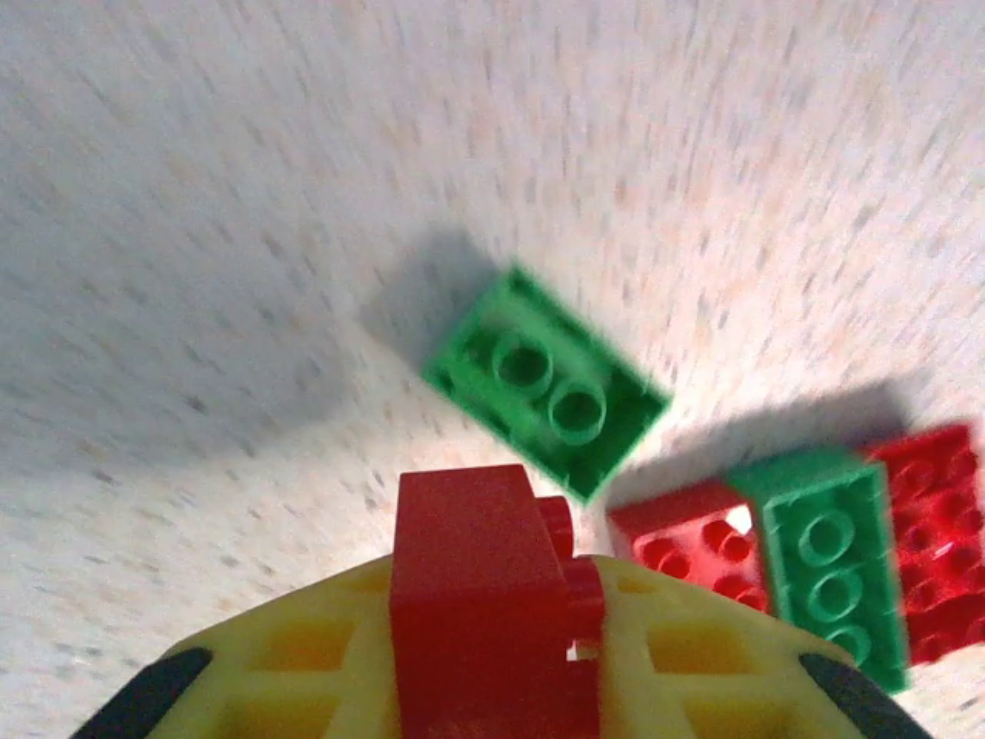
To pick up the green plastic brick at [520, 365], how wide is it across, in cm? Answer: 3.0
What would a ruler say the green plastic brick at [520, 365] is, lengthwise, in cm? Answer: 4.8
Find the distance between the green plastic brick at [520, 365] and the camera. Answer in cm. Answer: 13.2
